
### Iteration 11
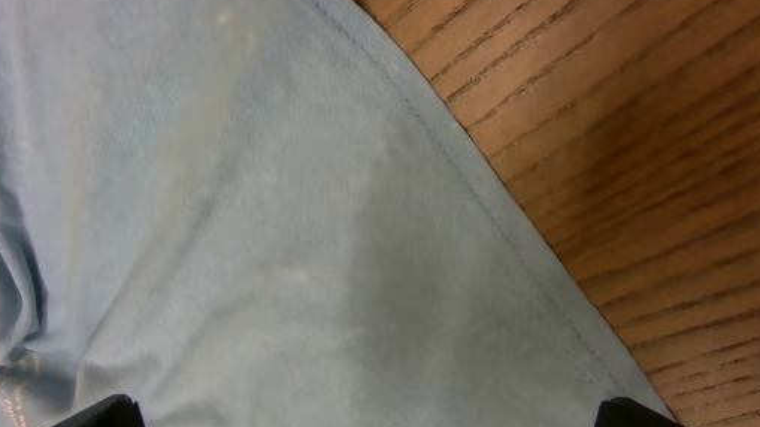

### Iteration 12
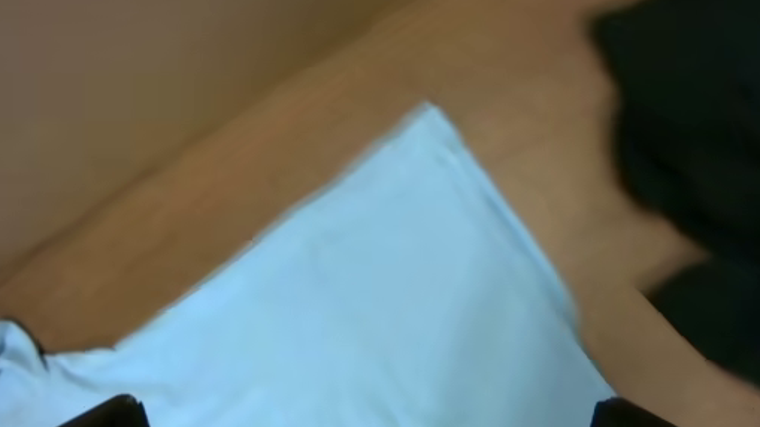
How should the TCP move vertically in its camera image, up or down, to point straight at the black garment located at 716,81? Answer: up

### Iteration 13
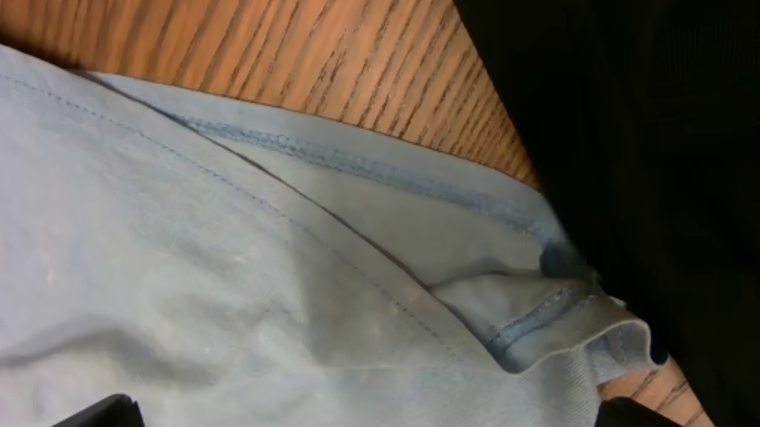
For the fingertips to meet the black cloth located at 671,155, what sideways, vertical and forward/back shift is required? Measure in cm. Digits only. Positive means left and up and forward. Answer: -8.0, +3.9, +5.5
